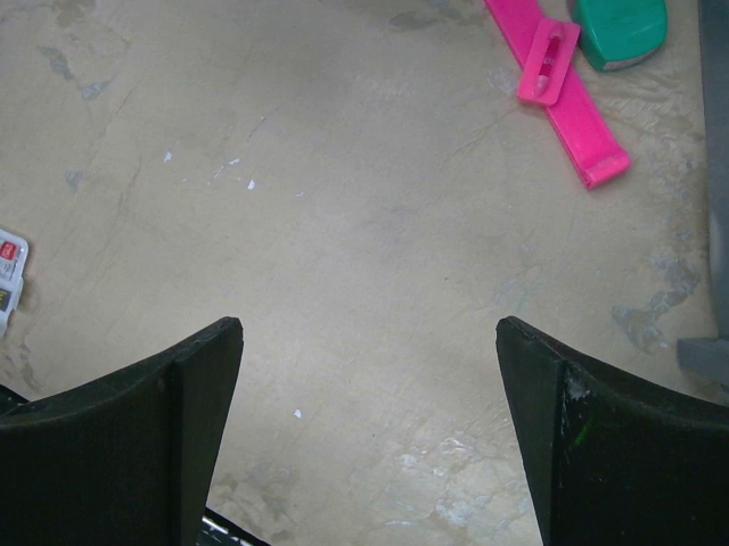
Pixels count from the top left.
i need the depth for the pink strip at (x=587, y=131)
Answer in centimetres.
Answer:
Approximately 26.4 cm.
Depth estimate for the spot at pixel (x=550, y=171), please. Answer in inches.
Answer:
Approximately 11.0 in.
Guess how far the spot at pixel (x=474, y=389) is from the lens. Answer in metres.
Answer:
Approximately 0.289 m.
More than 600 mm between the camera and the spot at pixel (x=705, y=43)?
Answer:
No.
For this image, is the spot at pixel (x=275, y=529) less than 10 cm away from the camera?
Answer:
No.
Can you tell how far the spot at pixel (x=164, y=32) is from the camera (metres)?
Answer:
Approximately 0.331 m.
